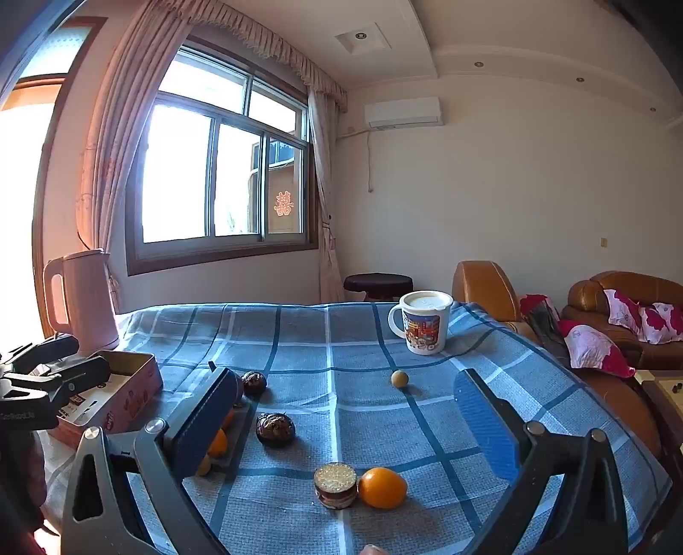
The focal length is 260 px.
[request] Compare the spot at pixel (141, 266) with the spot at pixel (422, 377): which one is closer to the camera?
[reply] the spot at pixel (422, 377)
[request] Please estimate how far the spot at pixel (221, 115) lies from the spot at pixel (228, 425).
[reply] around 1925 mm
[request] hey which is further back, the spot at pixel (490, 154) or the spot at pixel (175, 436)
[reply] the spot at pixel (490, 154)
[request] What's the extra depth of the spot at pixel (483, 159) beyond the spot at pixel (221, 115)?
[reply] around 628 mm
[request] Give me the depth of the spot at pixel (228, 425).
[reply] around 261 mm
[request] Determine the distance from the spot at pixel (141, 266) to the spot at pixel (422, 377).
[reply] around 1374 mm
